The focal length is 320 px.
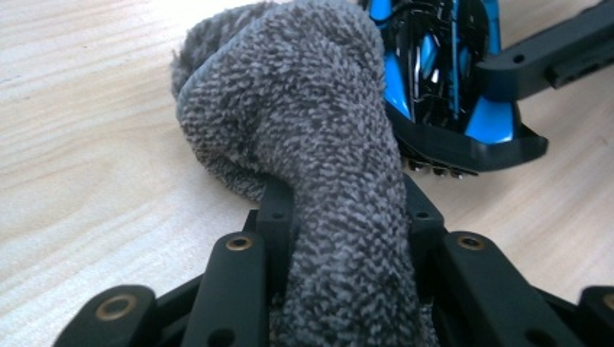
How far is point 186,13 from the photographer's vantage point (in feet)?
0.478

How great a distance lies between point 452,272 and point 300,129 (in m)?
0.043

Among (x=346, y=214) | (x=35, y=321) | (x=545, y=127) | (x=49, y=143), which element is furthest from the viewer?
(x=545, y=127)

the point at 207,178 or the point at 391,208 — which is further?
the point at 207,178

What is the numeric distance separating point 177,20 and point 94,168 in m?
0.077

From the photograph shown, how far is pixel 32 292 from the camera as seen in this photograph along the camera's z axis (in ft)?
0.305

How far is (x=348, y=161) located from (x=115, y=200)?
8.5 cm

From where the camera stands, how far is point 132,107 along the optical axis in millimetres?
122

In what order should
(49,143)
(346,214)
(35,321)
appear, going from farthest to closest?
(49,143)
(35,321)
(346,214)

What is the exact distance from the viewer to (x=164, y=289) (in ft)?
0.326

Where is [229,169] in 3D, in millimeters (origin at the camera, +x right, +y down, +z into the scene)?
(-22, -1, 88)

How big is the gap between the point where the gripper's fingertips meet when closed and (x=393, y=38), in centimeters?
6.4

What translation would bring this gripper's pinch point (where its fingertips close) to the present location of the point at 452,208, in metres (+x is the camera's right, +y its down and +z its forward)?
(0.050, 0.007, 0.016)

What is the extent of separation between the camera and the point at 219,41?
0.261 ft

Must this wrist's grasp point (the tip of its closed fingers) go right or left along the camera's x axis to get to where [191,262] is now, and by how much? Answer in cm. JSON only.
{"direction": "left", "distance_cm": 4.8}

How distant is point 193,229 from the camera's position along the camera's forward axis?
10.8cm

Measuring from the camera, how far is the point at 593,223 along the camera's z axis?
13.8cm

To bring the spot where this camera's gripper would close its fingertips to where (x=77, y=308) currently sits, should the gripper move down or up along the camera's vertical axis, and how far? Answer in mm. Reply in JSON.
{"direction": "down", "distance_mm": 33}

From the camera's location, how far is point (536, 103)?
162 millimetres

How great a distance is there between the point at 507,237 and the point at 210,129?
4.86 inches

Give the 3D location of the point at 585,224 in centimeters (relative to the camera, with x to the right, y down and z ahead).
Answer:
(12.3, 2.3, 13.7)

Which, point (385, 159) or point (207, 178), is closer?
point (385, 159)

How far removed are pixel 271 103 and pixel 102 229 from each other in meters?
0.075

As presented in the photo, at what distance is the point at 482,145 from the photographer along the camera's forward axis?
0.103m

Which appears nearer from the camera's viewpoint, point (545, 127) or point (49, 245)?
point (49, 245)

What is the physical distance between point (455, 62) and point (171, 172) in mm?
111

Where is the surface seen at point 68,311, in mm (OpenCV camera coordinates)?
(-71, 41, 93)
